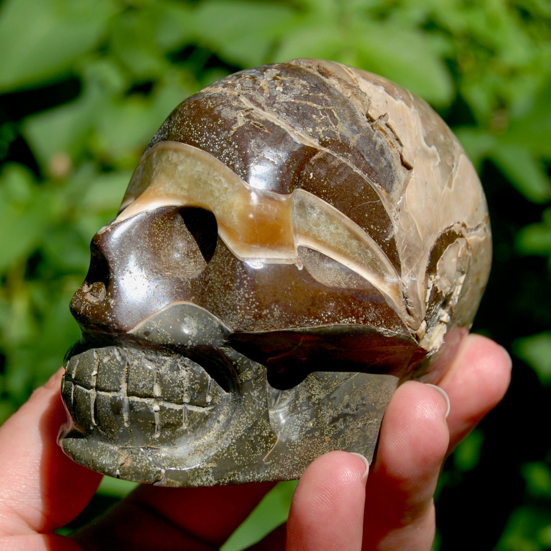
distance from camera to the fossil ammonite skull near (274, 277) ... 8 inches
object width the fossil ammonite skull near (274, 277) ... 3 inches
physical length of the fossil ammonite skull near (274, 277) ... 4 inches
